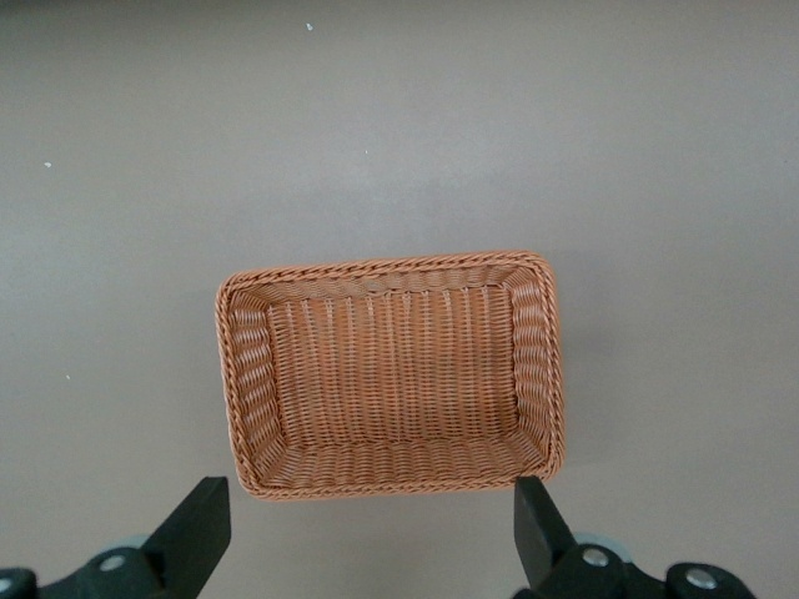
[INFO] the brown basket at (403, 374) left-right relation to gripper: right
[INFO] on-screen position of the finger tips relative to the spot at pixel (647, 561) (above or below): above
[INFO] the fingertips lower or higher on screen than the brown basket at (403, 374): lower
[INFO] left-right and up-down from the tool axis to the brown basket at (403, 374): right by 0.4 in and down by 2.0 in
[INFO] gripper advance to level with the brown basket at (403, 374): 14.9 in
